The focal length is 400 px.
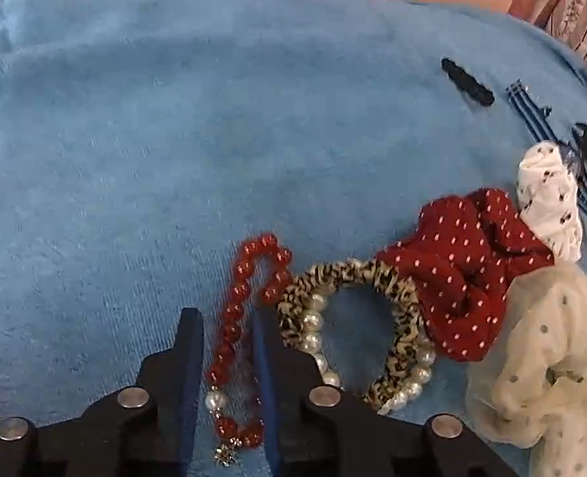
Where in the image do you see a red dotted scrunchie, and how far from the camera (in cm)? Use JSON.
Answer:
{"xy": [469, 270], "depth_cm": 15.5}

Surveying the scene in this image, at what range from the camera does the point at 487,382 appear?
155 millimetres

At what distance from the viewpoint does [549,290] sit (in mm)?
155

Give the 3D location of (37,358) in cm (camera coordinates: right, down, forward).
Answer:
(-8.2, 4.1, 10.7)

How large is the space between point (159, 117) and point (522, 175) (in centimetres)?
21.2

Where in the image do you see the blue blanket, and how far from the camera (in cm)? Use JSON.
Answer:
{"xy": [104, 173], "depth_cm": 15.2}

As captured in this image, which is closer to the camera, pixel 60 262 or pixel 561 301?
pixel 60 262

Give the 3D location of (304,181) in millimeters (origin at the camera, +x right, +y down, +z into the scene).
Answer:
(5, -27, 189)

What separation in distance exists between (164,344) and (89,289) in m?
0.033

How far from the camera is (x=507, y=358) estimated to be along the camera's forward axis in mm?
155

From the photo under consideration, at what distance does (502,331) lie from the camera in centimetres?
15.8

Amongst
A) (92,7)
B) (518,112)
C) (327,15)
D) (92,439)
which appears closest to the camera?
(92,439)

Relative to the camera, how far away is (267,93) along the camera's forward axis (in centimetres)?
21.4

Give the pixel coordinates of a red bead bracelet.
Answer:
[243, 302]

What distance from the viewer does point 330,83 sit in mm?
240

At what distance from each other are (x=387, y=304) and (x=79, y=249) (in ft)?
0.424

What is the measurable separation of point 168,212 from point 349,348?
9.1cm

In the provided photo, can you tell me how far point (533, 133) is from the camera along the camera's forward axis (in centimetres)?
32.3

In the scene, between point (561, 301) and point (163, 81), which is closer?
point (561, 301)

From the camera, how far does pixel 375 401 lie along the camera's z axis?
0.451ft
